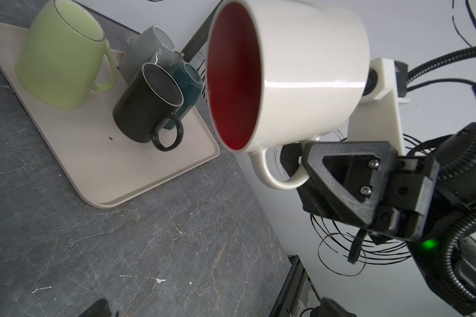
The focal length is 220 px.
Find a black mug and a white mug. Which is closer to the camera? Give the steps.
Black mug: pixel (151, 100), depth: about 32.6 cm
White mug: pixel (289, 51), depth: about 11.3 cm
Depths: 11.3 < 32.6
Answer: white mug
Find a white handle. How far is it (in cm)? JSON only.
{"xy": [300, 177], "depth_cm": 16.1}
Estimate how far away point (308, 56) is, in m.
0.116
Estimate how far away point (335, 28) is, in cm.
12.3
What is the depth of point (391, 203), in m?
0.173
